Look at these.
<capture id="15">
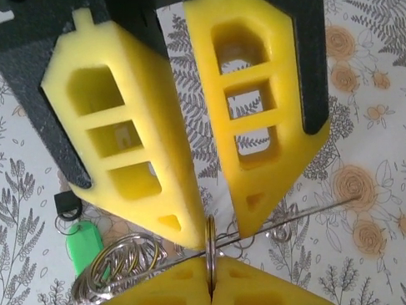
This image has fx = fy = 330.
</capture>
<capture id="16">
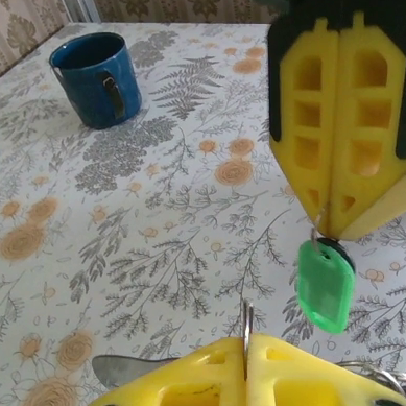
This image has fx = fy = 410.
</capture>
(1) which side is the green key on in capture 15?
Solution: Left
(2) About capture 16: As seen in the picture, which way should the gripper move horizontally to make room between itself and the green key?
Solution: Left
